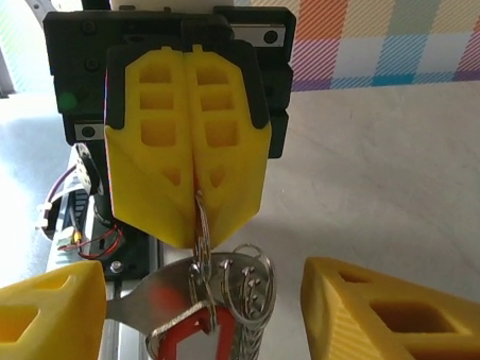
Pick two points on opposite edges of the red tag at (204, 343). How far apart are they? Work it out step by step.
Physical size ≈ 1.8 cm
Opposite edges: (160, 343), (232, 343)
Apparent size = 232 − 160 = 72 px
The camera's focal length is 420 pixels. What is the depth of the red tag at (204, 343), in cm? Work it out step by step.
Depth = focal length × physical size / apparent size = 420 × 1.8 / 72 = 10.5 cm
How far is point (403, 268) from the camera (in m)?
0.476
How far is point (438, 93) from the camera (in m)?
0.756
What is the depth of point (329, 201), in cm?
55.9
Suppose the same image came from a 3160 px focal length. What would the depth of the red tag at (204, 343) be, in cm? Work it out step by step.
Depth = focal length × physical size / apparent size = 3160 × 1.8 / 72 = 79.0 cm
